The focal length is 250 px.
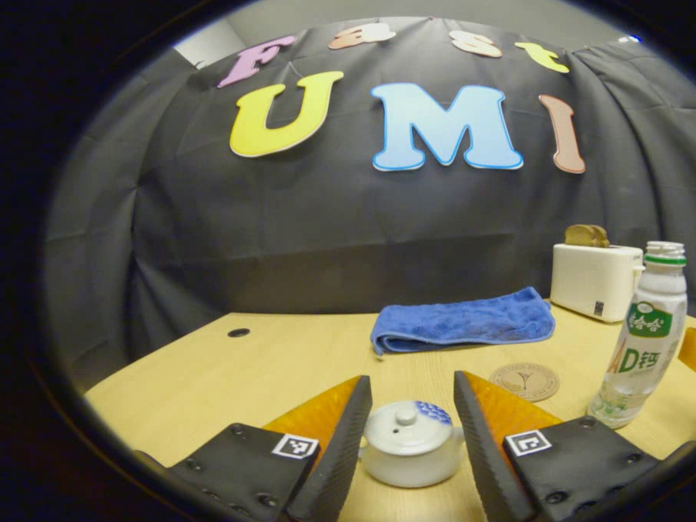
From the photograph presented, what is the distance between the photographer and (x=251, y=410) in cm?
23.5

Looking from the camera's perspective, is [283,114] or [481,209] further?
[283,114]

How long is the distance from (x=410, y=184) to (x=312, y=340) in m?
0.446

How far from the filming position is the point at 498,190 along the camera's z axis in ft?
1.592

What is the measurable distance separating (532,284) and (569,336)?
0.263 meters

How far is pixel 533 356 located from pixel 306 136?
0.720 metres

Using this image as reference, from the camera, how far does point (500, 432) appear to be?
5.8 centimetres

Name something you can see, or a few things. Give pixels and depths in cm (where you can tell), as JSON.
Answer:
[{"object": "white teapot", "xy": [413, 454]}, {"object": "water bottle", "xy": [640, 337]}, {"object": "round coaster", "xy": [526, 380], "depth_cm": 20.3}, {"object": "white toaster", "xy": [597, 279], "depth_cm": 27.7}, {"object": "folded blue cloth", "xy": [464, 329], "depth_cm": 35.1}]

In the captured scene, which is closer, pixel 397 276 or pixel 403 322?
pixel 403 322

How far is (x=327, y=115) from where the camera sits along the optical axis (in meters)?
0.565

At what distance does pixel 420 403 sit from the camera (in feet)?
0.431

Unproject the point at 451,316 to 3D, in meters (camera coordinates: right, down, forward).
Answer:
(0.187, 0.118, 0.409)

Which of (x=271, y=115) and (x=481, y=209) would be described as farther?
(x=271, y=115)

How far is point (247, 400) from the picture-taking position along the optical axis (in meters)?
0.257

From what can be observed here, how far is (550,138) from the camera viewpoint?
424mm

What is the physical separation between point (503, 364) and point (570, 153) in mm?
687

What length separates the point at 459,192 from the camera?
0.509m

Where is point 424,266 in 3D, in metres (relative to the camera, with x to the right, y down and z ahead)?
(0.178, 0.013, 0.549)
